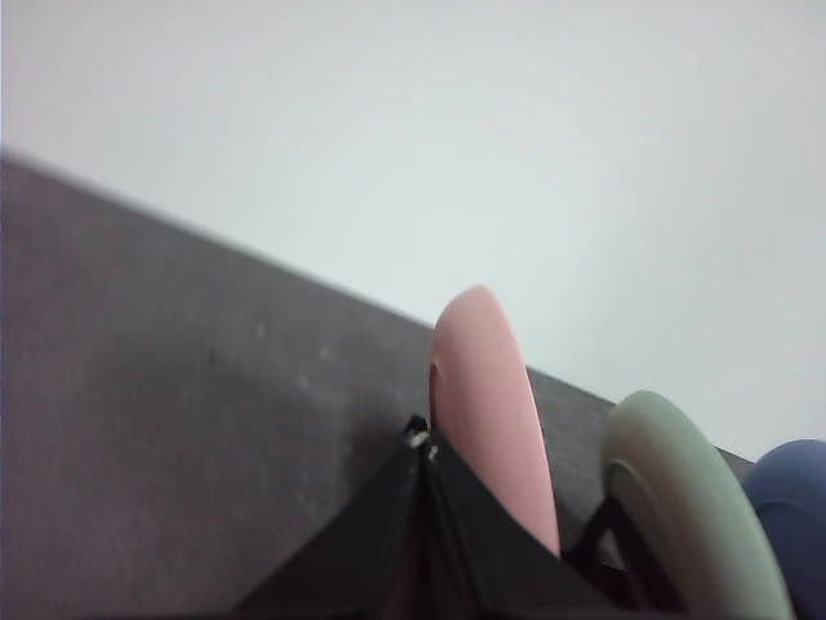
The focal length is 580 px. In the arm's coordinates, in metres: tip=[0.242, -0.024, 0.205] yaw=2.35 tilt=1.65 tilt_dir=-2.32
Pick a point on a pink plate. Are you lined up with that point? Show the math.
Pink plate: pixel (491, 407)
Spot straight below the gripper: below the picture
Gap right in the picture ≈ 0.045 m
Gap up in the picture ≈ 0.118 m
Picture right, in the arm's axes = (cos(yaw), sin(yaw)) = (cos(2.35), sin(2.35)) = (-0.703, 0.711)
Picture up, in the arm's axes = (-sin(yaw), cos(yaw)) = (-0.711, -0.703)
Move = gap right * picture right + gap up * picture up = 0.045 * (-0.703, 0.711) + 0.118 * (-0.711, -0.703) = (-0.116, -0.051) m
New position = tip + move = (0.242, -0.024) + (-0.116, -0.051) = (0.126, -0.075) m
Length of the move = sqrt((-0.116)^2 + (-0.051)^2) = 0.127 m
Lined up (within 0.02 m)? 0.127 >= 0.02, so no
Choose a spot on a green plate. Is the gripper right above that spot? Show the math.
Green plate: pixel (691, 505)
Spot straight below the gripper: below the picture
Gap right in the picture ≈ 0.172 m
Gap up in the picture ≈ 0.155 m
Picture right, in the arm's axes = (cos(yaw), sin(yaw)) = (cos(2.35), sin(2.35)) = (-0.703, 0.711)
Picture up, in the arm's axes = (-sin(yaw), cos(yaw)) = (-0.711, -0.703)
Move = gap right * picture right + gap up * picture up = 0.172 * (-0.703, 0.711) + 0.155 * (-0.711, -0.703) = (-0.231, 0.013) m
New position = tip + move = (0.242, -0.024) + (-0.231, 0.013) = (0.011, -0.011) m
Length of the move = sqrt((-0.231)^2 + 0.013^2) = 0.231 m
Lined up (within 0.02 m)? 0.231 >= 0.02, so no
